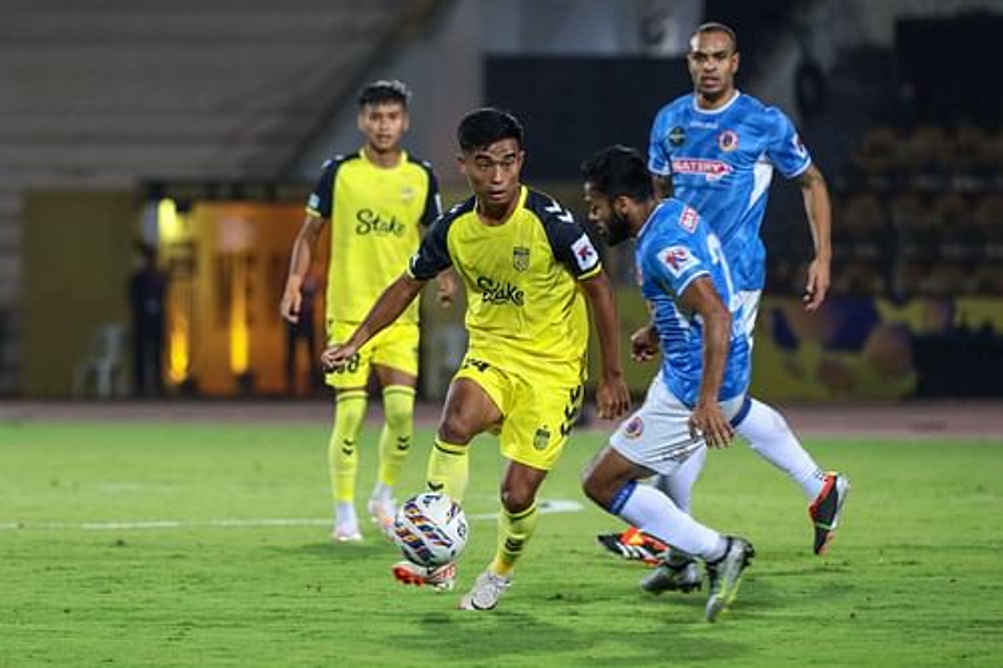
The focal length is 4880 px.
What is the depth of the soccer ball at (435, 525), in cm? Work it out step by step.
Opposite edges: (430, 491), (430, 568)
Physical span ≈ 28.8 cm
Span in the image = 568 − 491 = 77 px
Depth = focal length × physical span / span in the image = 4880 × 28.8 / 77 = 1825.2 cm
